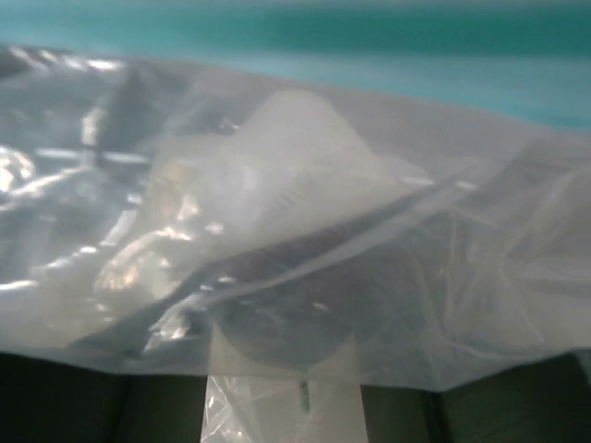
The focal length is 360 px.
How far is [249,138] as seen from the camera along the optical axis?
0.161 meters

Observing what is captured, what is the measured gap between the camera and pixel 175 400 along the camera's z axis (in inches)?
3.00

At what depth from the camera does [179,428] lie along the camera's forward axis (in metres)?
0.079

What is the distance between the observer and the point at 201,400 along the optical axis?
9.6 cm

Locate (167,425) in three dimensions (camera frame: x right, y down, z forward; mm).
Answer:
(-25, 40, 71)

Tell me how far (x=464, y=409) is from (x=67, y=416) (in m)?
0.054

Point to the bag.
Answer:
(295, 185)

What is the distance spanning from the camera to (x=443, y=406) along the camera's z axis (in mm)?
55

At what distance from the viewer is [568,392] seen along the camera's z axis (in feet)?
0.109

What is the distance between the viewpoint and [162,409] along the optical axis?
0.222ft

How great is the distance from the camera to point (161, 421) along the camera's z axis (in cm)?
6.8

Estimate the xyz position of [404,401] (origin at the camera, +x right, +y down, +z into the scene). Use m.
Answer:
(0.021, 0.033, 0.068)
